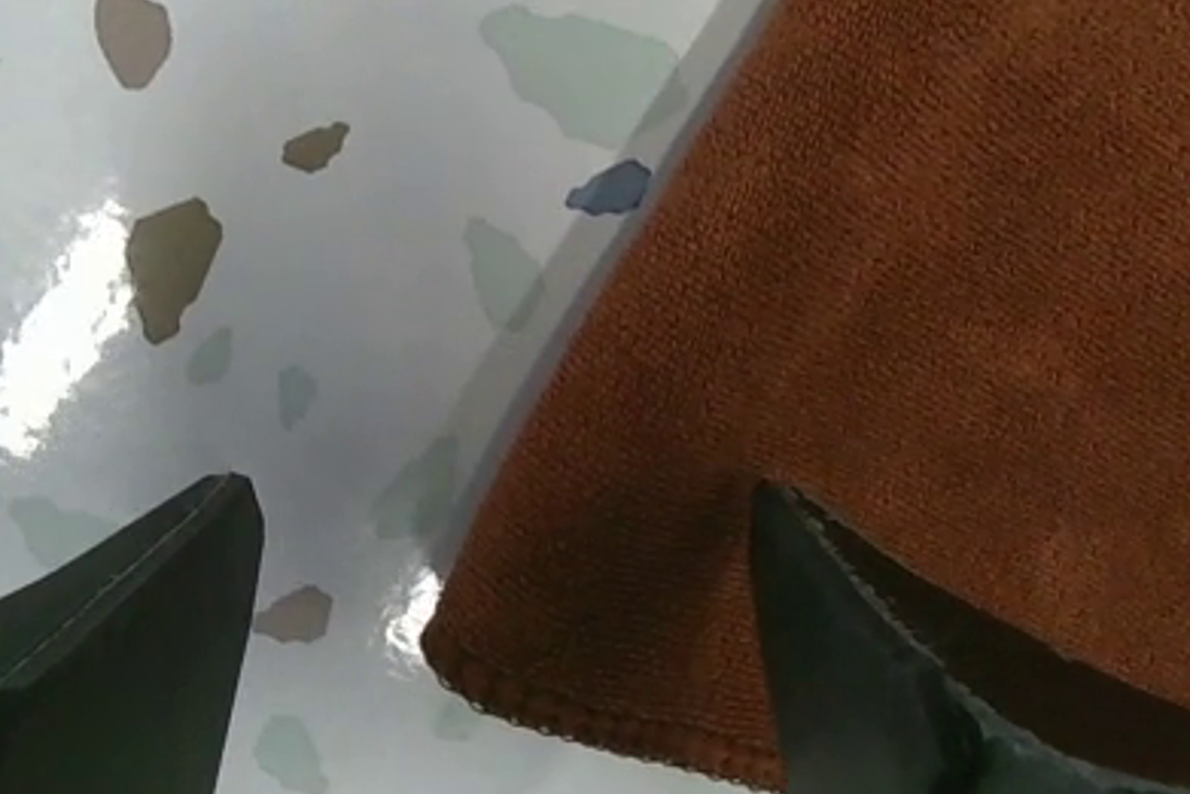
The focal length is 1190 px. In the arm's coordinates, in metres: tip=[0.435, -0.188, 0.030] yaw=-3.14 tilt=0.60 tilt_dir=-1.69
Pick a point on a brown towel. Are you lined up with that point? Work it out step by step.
Brown towel: pixel (1081, 244)
Spot straight below the gripper: (497, 482)
Gap right in the picture ≈ 0.079 m
Gap up in the picture ≈ 0.029 m
Picture right, in the arm's axes = (cos(yaw), sin(yaw)) = (cos(-3.14), sin(-3.14)) = (-1.000, -0.002)
Picture up, in the arm's axes = (-sin(yaw), cos(yaw)) = (0.002, -1.000)
Move = gap right × picture right + gap up × picture up = 0.079 × (-1.000, -0.002) + 0.029 × (0.002, -1.000) = (-0.079, -0.029) m
Goal = tip + move = (0.435, -0.188) + (-0.079, -0.029) = (0.356, -0.217) m
Length of the move = √((-0.079)² + (-0.029)²) = 0.084 m
Lined up (within 0.02 m)? 0.084 ≥ 0.02, so no
